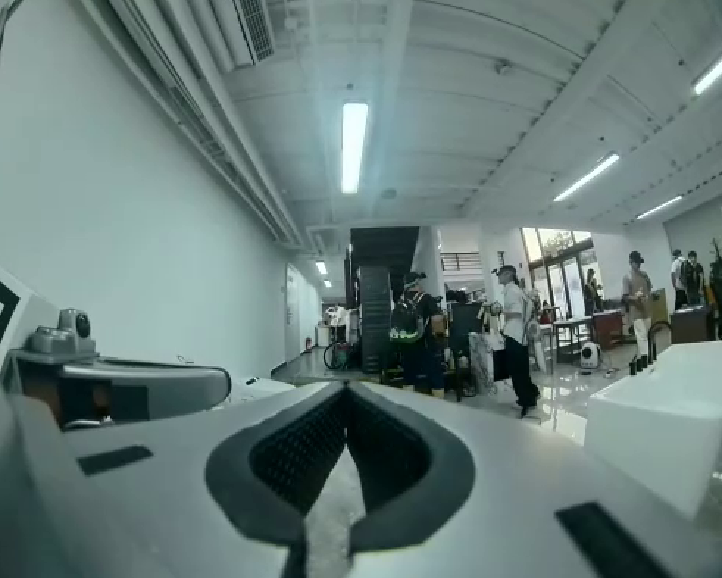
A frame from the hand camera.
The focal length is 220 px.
From where the picture was taken, pixel (x=274, y=281) is about 11.5 feet away.
Pixel (x=515, y=299) and pixel (x=356, y=208) sit about 8.1 feet from each other.
Pixel (x=263, y=287) has a depth from the camera of 10.0 feet.
